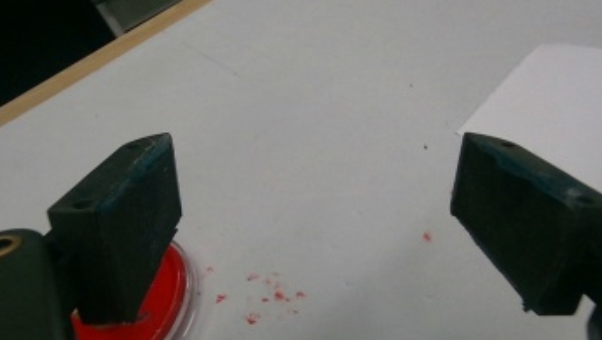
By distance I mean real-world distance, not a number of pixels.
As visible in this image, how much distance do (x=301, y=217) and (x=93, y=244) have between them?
0.469 ft

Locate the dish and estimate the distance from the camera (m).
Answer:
(142, 339), 0.165 m

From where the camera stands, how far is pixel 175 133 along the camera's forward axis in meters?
0.285

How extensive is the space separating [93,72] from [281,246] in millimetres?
316

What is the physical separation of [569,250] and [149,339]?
0.161 meters

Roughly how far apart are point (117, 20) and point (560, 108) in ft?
5.465

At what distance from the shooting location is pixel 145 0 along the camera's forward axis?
5.084 feet

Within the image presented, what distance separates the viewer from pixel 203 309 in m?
0.184

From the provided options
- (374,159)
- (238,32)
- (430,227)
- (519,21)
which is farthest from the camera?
(238,32)

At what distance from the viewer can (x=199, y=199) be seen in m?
0.234

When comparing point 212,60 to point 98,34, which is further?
point 98,34

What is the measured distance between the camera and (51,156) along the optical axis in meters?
0.307

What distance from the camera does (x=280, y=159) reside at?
0.239 m

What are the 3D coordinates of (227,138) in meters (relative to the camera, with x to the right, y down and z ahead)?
(-0.051, -0.022, 0.266)

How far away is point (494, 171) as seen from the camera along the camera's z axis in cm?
9.2

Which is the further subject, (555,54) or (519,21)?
(519,21)

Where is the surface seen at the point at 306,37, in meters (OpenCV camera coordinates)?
(0.004, -0.113, 0.327)

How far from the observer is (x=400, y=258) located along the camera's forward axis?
0.177 m
